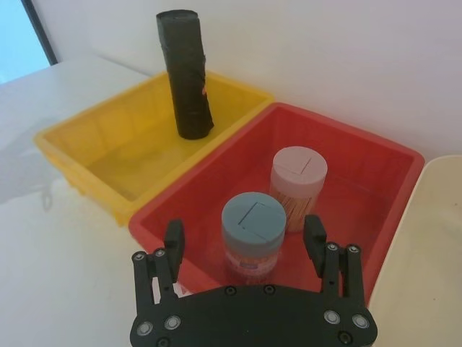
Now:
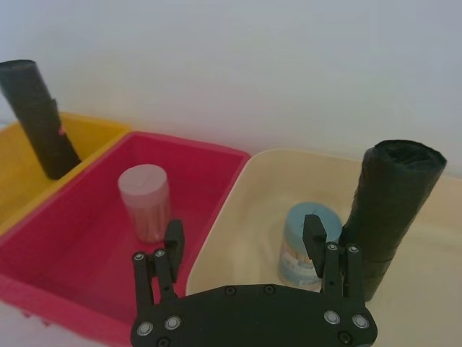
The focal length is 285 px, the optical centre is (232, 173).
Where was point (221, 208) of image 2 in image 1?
[399, 223]
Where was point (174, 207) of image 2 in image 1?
hidden
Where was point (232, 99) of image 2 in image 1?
[410, 81]
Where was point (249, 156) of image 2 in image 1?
[423, 158]
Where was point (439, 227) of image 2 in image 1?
out of view
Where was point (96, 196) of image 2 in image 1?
[232, 169]
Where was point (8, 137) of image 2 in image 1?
[151, 89]
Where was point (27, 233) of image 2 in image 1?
[175, 198]
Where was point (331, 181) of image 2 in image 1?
out of view
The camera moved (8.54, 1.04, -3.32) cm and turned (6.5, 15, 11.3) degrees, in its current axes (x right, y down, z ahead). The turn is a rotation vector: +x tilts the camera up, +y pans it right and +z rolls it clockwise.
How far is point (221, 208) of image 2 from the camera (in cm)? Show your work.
Same point in image 1: (399, 223)
Lens distortion: small
Without the rotation = (399, 223) rotated by (-6.5, -15, -11.3) degrees = (321, 226)
Shift in x = 321 - 221 = 100 px
Pixels from centre = 321 - 232 = 89 px
Depth = (focal length * move right - pixels from centre * move ahead) / shift = (285 * 8.54 - 89 * (-3.32)) / 100 = (2433.9 - (-295.48)) / 100 = 2729.38 / 100 = 27.3 cm
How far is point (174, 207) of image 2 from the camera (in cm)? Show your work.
Same point in image 1: hidden, so can't triangulate
Estimated depth ~ 37.3 cm
